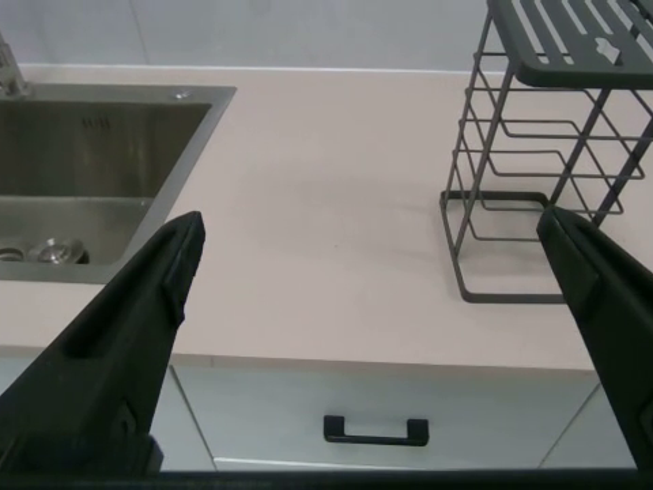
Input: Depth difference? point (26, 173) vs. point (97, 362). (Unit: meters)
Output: About 0.656m.
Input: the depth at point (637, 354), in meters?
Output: I'd say 0.085m.
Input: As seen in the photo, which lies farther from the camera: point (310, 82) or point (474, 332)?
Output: My answer is point (310, 82).
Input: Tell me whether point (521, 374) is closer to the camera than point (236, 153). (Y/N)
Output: Y
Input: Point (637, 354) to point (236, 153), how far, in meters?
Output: Around 0.525m.
